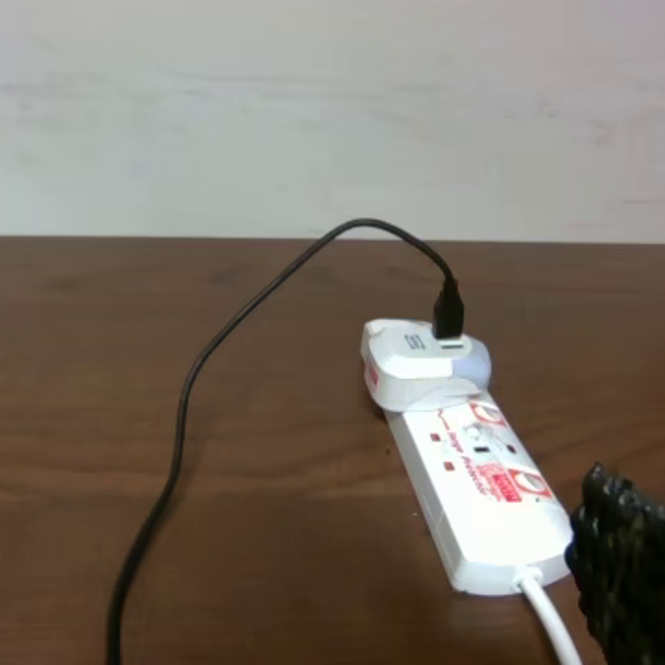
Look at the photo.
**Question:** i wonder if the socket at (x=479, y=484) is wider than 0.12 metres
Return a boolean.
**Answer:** False

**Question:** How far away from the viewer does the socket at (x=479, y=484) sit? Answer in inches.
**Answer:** In camera coordinates, the socket at (x=479, y=484) has a depth of 11.7 inches.

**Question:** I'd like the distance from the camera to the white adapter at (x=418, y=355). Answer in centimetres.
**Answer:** From the lens, the white adapter at (x=418, y=355) is about 33.9 centimetres away.

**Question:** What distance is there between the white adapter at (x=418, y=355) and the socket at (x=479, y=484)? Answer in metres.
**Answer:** The distance of the white adapter at (x=418, y=355) from the socket at (x=479, y=484) is about 0.078 metres.

